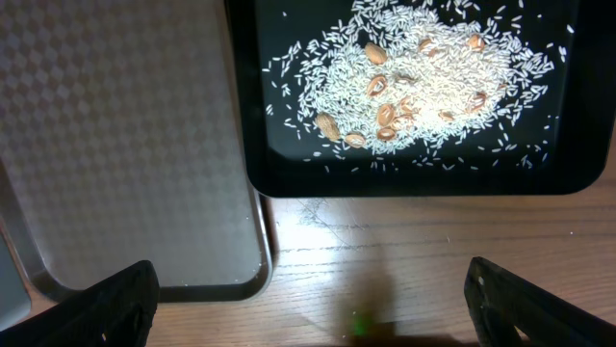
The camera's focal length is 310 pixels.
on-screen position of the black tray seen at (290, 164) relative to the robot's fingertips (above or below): above
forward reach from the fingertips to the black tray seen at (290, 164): 8.0 inches
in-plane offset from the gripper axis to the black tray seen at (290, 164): 0.6 inches left / 1.8 inches down
